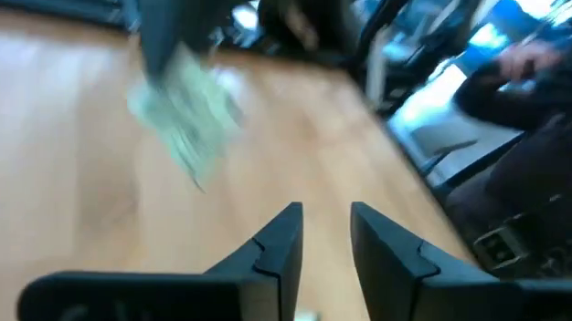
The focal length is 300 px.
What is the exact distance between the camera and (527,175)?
684mm

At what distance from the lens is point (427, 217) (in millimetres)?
436

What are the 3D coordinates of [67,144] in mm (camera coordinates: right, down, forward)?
(-205, -15, 278)

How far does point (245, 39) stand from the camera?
507mm

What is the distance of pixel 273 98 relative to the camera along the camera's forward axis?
0.467 metres

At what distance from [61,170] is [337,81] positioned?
1.600 ft

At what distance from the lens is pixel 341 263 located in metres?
0.323

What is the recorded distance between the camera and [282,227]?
80 mm

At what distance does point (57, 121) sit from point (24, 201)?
9.0 cm

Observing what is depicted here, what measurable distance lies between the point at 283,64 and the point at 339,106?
130 millimetres

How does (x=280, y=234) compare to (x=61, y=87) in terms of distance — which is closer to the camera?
(x=280, y=234)

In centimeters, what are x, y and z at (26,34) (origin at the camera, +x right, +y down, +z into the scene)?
(-29.7, -14.5, 34.2)

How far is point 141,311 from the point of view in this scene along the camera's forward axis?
0.035 meters

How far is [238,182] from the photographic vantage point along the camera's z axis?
0.334m

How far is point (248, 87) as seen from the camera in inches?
18.02

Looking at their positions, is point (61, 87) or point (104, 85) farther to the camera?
point (104, 85)

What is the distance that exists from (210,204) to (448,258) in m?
0.264

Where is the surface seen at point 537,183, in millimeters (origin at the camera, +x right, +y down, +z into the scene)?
(575, 53, 658)

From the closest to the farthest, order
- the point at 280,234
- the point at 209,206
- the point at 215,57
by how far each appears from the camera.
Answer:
the point at 280,234 < the point at 209,206 < the point at 215,57

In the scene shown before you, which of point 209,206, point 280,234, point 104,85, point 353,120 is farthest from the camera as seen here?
point 353,120

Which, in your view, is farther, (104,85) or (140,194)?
(104,85)

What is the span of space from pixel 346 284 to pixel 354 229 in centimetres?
24.4

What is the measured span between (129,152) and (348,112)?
0.370 m
